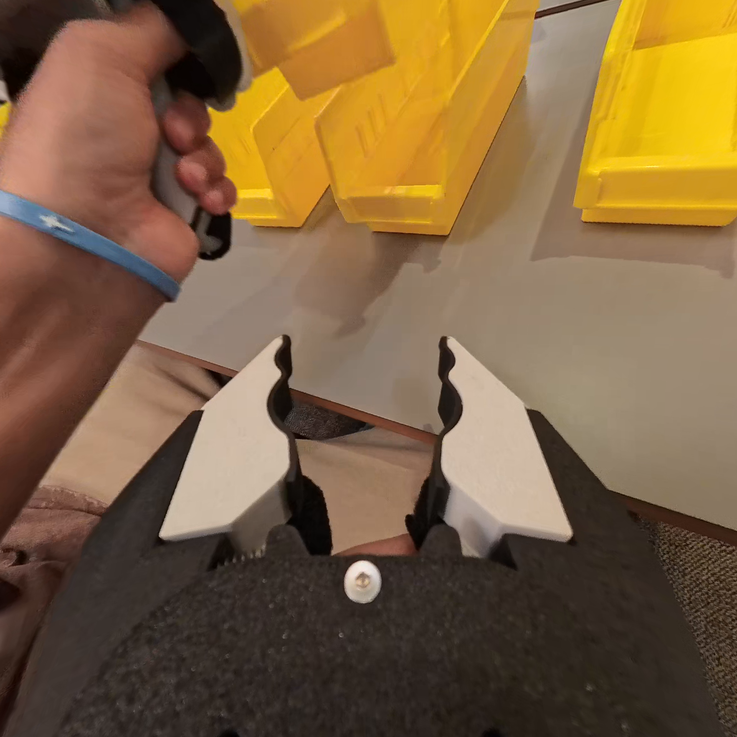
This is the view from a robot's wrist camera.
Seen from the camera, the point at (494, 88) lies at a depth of two hundred fifty-seven millimetres.
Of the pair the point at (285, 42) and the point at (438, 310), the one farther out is the point at (438, 310).
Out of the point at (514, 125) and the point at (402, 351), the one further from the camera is the point at (514, 125).
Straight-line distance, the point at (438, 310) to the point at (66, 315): two hundred twelve millimetres.
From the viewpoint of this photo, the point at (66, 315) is one hundred twenty-eight millimetres away.
